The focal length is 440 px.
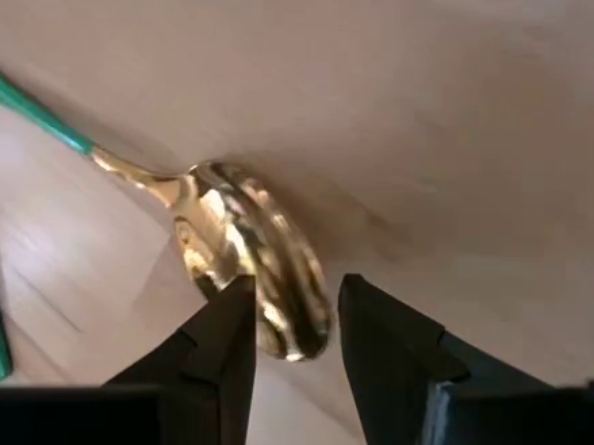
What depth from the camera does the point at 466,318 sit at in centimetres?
11.6

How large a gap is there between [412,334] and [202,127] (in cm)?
8.5

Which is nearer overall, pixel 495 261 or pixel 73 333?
pixel 495 261

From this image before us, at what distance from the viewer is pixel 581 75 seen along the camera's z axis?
9.3cm

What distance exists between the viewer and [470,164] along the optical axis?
4.15 inches

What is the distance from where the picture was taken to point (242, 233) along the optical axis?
0.115 metres

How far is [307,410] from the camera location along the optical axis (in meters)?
0.143

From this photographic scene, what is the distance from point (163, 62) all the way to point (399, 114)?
0.229 feet

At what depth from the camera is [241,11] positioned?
0.114 metres

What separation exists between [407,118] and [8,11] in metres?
0.138

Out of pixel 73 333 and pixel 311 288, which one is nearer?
pixel 311 288

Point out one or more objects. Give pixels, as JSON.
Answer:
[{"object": "spoon", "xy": [263, 280]}]

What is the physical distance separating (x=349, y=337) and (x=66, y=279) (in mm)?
126

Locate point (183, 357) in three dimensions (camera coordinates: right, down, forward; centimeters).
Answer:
(-1.6, 1.9, 6.2)

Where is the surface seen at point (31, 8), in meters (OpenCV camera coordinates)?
(-0.088, -0.071, 0.138)

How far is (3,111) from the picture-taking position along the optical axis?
15.6 cm

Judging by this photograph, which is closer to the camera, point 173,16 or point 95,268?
point 173,16

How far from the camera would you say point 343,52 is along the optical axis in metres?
0.108
